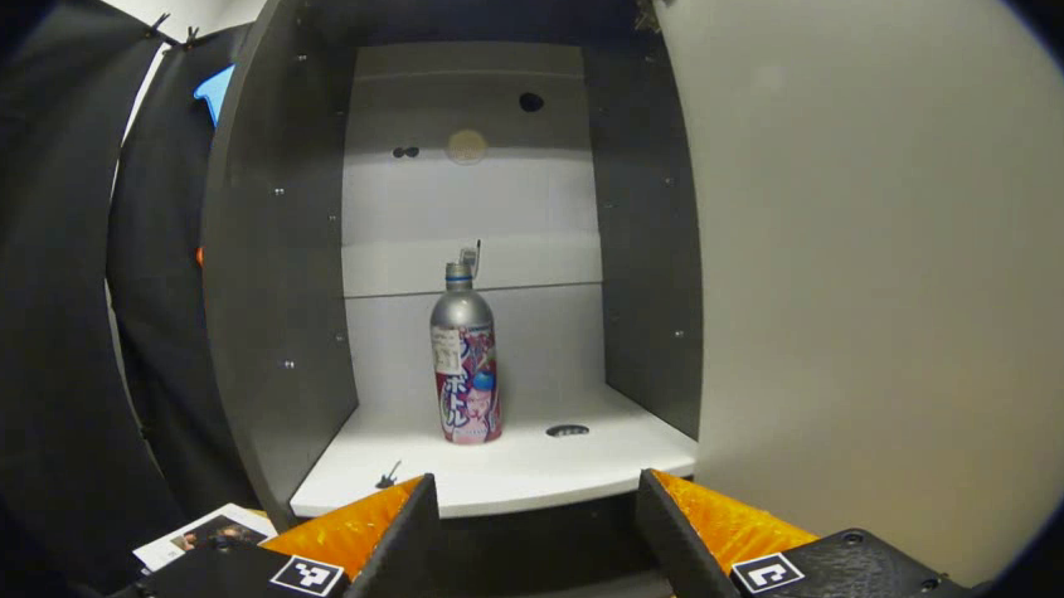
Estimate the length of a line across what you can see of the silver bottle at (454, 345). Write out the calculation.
Actual span: about 6.0 cm
Opposite edges: (433, 348), (495, 341)
Span in pixels = sqrt((495 - 433)^2 + (348 - 341)^2) = 62 px
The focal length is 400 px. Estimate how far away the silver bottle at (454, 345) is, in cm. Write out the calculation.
Depth = focal length * actual span / span in pixels = 400 * 6.0 / 62 = 38.7 cm
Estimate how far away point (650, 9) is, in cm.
29.2
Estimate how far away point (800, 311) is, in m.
0.20
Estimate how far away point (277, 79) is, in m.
0.24
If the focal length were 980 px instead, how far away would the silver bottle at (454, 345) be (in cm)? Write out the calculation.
Depth = focal length * actual span / span in pixels = 980 * 6.0 / 62 = 94.8 cm
